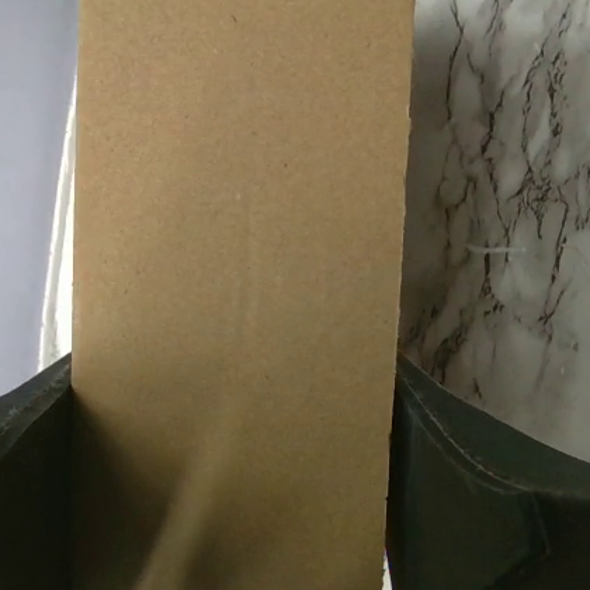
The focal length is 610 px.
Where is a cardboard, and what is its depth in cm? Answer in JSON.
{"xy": [242, 122], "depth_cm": 10.2}
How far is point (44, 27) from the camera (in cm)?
52.1
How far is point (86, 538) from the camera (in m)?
0.108
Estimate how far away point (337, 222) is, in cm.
10.3
